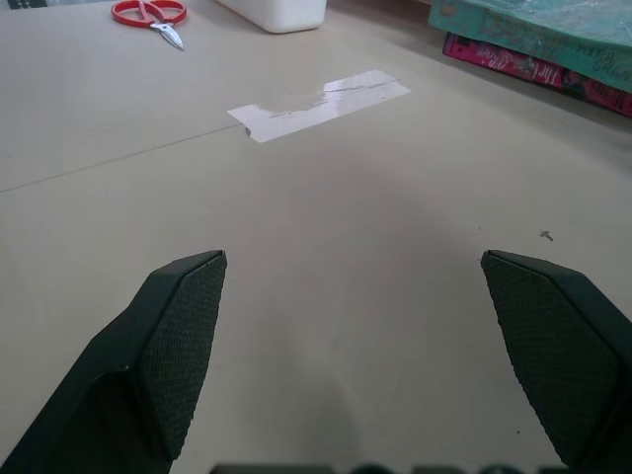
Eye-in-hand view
Prompt: If you stretched a string from the spot at pixel <459, 50> straight to the spot at pixel <349, 87>, how long would it be?
Response: Estimated: 15.3 cm.

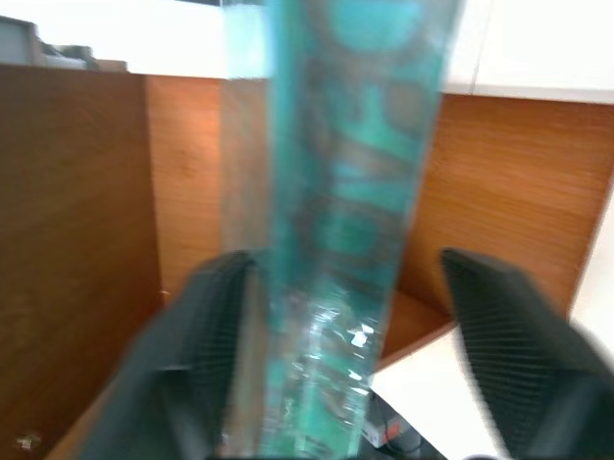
Prompt: If you stretched a string from the spot at pixel <310, 399> straight to the spot at pixel <277, 284>, how long would it be?
Response: Estimated: 4.2 cm.

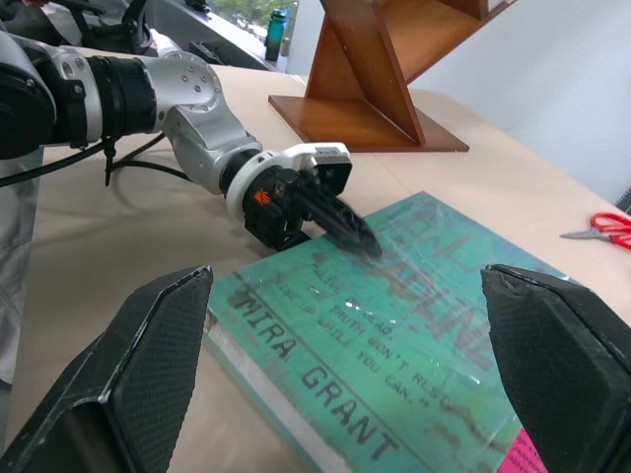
Prompt: If you stretched a string from the spot at pixel <172, 364> straight to the spot at pixel <377, 363>, how long would it be?
Response: Estimated: 16.1 cm.

